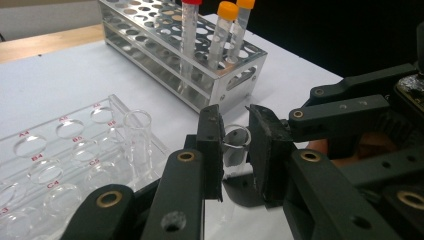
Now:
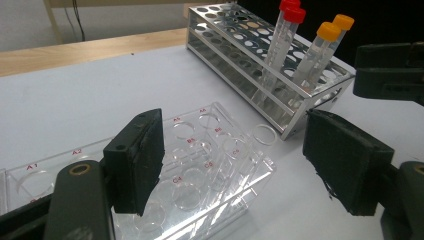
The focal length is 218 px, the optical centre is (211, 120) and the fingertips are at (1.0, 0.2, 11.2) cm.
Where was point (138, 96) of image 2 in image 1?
[45, 101]
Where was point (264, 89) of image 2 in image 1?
[180, 76]
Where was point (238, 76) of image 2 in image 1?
[158, 66]
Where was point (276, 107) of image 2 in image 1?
[196, 93]
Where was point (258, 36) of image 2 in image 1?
[172, 23]
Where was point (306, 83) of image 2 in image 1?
[221, 64]
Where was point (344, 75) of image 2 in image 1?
[256, 53]
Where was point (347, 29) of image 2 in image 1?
[251, 7]
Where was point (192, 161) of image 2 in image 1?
[79, 160]
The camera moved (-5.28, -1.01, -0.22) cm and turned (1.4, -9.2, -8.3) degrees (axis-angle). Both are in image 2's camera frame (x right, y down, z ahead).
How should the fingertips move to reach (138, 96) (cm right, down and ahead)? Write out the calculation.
Match in image 1: (45, 101)
Lens distortion: small
With the camera's turn undone = (45, 101) rotated by (-1.4, 9.2, 8.3) degrees = (98, 89)
Parallax in x = 98 - 138 = -40 px
Pixels from centre = 98 - 211 = -113 px
Depth = (focal length * move right - pixels from centre * move ahead) / parallax = (218 * (-5.28) - (-113) * (-0.22)) / (-40) = (-1151.04 - 24.86) / (-40) = -1175.9 / (-40) = 29.4 cm
Right of the camera = (x - centre x) * depth / focal length = (138 - 211) * 29.4 / 218 = -9.8 cm
Down from the camera = (y - centre y) * depth / focal length = (96 - 120) * 29.4 / 218 = -3.2 cm
From the fingertips = (right, down, depth) - fingertips = (-9.8, -3.2, 29.4) - (1.0, 0.2, 11.2) = (-10.8, -3.4, 18.2) cm
Would closing now pinch that exact spot? no
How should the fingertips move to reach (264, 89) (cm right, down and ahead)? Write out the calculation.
Match in image 1: (180, 76)
Lens distortion: small
With the camera's turn undone = (180, 76) rotated by (-1.4, 9.2, 8.3) degrees = (221, 80)
Parallax in x = 221 - 264 = -43 px
Pixels from centre = 221 - 211 = 10 px
Depth = (focal length * move right - pixels from centre * move ahead) / parallax = (218 * (-5.28) - 10 * (-0.22)) / (-43) = (-1151.04 - (-2.2)) / (-43) = -1148.84 / (-43) = 26.7 cm
Right of the camera = (x - centre x) * depth / focal length = (264 - 211) * 26.7 / 218 = 6.5 cm
Down from the camera = (y - centre y) * depth / focal length = (89 - 120) * 26.7 / 218 = -3.8 cm
From the fingertips = (right, down, depth) - fingertips = (6.5, -3.8, 26.7) - (1.0, 0.2, 11.2) = (5.5, -4.0, 15.5) cm
Would closing now pinch that exact spot? no
